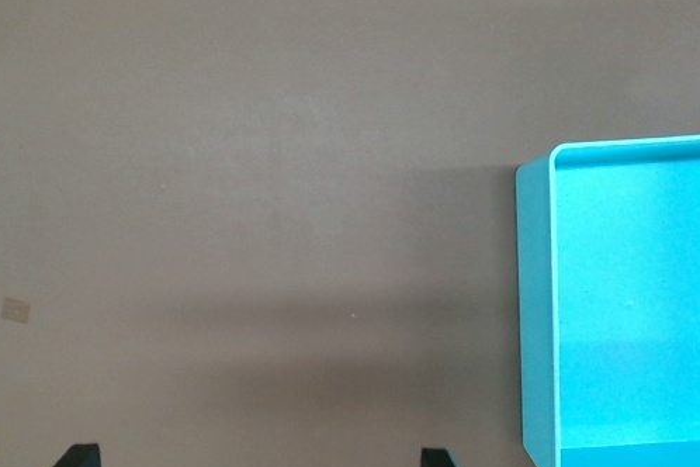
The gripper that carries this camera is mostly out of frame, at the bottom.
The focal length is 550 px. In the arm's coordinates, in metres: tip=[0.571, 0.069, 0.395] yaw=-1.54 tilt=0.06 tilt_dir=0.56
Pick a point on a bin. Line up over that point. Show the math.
Bin: at (533, 318)
Going straight down, the gripper lands at: (298, 297)
Offset right in the picture: about 0.223 m
Offset up in the picture: about -0.017 m
Picture right, in the arm's axes = (cos(yaw), sin(yaw)) = (cos(-1.54), sin(-1.54)) = (0.031, -1.000)
Picture up, in the arm's axes = (-sin(yaw), cos(yaw)) = (1.000, 0.031)
Move = offset right * picture right + offset up * picture up = 0.223 * (0.031, -1.000) + (-0.017) * (1.000, 0.031) = (-0.010, -0.224) m
New position = tip + move = (0.571, 0.069) + (-0.010, -0.224) = (0.561, -0.155) m
Length of the move = sqrt((-0.010)^2 + (-0.224)^2) = 0.224 m
Already lined up (within 0.02 m)? 0.224 >= 0.02, so no
